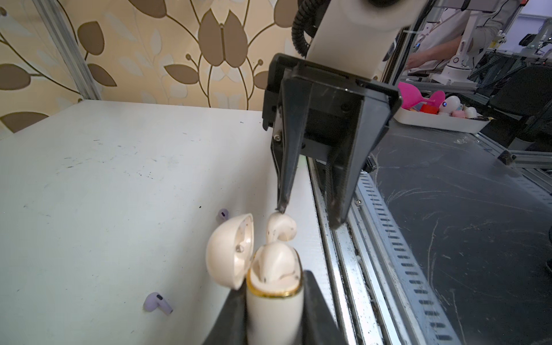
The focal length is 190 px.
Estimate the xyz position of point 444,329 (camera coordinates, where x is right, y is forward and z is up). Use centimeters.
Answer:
(18.7, 21.3, -16.3)

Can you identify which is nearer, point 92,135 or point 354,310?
point 354,310

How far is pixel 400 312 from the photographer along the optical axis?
0.734ft

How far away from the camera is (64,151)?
1.362ft

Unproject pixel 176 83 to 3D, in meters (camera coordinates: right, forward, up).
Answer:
(-0.335, 0.653, 0.280)

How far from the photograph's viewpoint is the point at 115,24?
1.837 ft

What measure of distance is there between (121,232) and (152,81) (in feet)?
1.82

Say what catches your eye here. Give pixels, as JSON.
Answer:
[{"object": "cream charging case", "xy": [275, 311]}]

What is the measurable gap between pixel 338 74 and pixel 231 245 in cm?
13.8

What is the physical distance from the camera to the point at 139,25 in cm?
56.0

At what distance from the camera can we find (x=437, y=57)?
964 millimetres

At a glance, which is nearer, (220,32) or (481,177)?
(481,177)

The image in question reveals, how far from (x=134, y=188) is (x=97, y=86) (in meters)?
0.57

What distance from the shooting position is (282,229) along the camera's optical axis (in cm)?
10.4

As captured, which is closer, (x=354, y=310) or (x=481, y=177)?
(x=354, y=310)

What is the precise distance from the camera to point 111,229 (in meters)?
0.28

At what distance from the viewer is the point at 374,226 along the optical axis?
0.31 m

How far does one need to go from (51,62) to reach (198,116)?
433mm
